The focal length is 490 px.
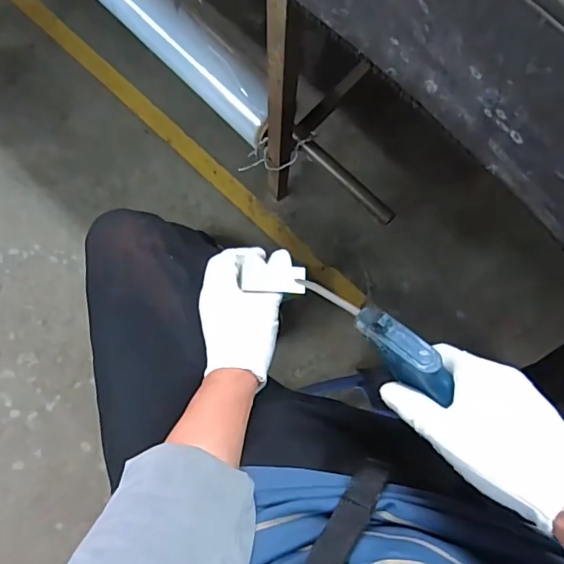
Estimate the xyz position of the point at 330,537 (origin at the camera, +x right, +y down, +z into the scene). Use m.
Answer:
(0.034, 0.180, 0.349)

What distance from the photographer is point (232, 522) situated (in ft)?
1.105

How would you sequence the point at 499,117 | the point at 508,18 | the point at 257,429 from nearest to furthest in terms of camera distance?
the point at 508,18 → the point at 499,117 → the point at 257,429

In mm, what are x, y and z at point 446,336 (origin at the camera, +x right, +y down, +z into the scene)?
(302, 101, 912)

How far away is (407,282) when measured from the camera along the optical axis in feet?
3.107

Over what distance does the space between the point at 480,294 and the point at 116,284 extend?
0.707 meters

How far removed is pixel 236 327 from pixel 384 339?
15.2cm

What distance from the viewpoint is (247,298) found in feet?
1.498

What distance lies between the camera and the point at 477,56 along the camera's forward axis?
12.85 inches

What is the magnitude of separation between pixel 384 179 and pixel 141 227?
0.600 m

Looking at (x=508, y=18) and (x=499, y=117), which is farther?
(x=499, y=117)

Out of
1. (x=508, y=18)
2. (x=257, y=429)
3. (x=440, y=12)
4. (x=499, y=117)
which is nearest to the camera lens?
(x=508, y=18)

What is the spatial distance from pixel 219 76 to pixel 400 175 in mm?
389

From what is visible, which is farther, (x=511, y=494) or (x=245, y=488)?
(x=245, y=488)

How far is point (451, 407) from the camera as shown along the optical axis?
0.332 m

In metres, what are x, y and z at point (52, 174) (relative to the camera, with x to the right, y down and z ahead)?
(-0.449, -0.211, 0.957)

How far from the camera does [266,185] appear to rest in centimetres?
96.3

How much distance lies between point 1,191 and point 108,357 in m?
0.686

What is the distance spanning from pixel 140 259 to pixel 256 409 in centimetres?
18.3

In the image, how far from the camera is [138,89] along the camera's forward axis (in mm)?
977

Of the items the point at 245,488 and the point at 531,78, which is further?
the point at 245,488

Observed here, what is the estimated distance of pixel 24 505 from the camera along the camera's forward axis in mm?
918

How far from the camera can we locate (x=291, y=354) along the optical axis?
950 mm
